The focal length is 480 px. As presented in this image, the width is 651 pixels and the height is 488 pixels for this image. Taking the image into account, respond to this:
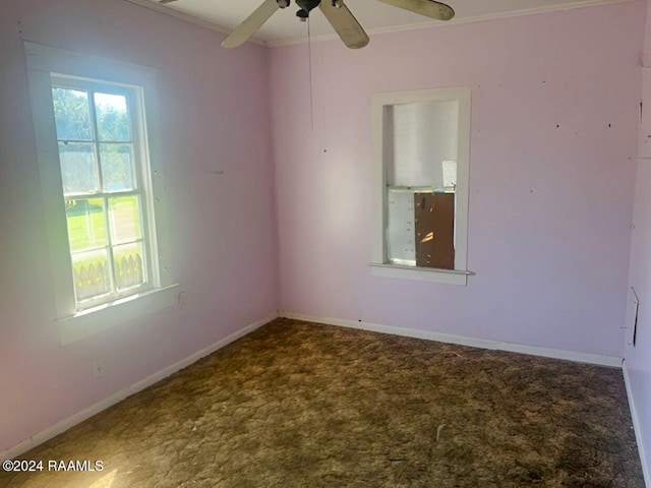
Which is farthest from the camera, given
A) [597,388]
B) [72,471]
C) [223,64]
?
[223,64]

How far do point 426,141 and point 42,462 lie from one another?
11.0 feet

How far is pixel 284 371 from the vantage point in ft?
11.5

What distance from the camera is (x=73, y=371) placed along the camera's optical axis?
2801mm

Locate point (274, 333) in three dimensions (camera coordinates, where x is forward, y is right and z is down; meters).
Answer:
(4.27, -0.46, 0.80)

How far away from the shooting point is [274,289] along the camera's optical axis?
4.66 m

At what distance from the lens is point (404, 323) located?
4180 millimetres

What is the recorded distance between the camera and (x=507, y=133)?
3.56 m

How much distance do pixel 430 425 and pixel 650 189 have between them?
5.96ft

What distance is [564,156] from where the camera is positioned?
11.2 ft

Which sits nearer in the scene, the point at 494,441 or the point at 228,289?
the point at 494,441

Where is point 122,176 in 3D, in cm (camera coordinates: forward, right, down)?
(313, -133, -44)

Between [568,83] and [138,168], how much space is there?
3013mm

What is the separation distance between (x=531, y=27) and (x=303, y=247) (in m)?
2.55

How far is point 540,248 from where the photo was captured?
11.7 ft

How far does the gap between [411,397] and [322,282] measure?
165 centimetres

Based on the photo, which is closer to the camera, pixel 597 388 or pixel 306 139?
pixel 597 388

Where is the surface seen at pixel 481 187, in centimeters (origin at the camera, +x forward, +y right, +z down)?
(371, 121, -44)

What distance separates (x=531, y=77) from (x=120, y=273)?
10.4ft

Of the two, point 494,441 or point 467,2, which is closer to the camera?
point 494,441

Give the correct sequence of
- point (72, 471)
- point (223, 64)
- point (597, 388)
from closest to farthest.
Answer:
point (72, 471)
point (597, 388)
point (223, 64)

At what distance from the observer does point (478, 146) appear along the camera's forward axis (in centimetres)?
367

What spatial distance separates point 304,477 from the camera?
232cm
